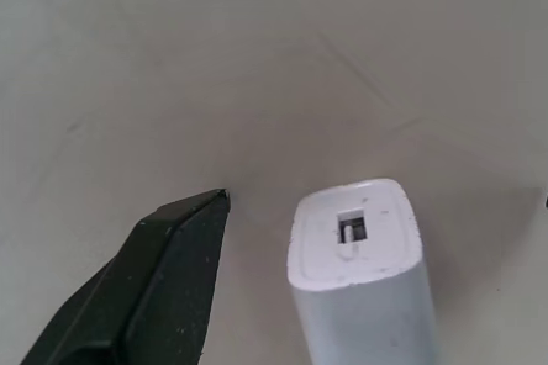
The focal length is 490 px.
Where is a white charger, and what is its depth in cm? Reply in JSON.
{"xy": [362, 280], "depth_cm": 7.9}
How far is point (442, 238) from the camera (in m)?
0.113
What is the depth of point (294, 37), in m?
0.095
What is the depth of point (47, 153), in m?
0.102
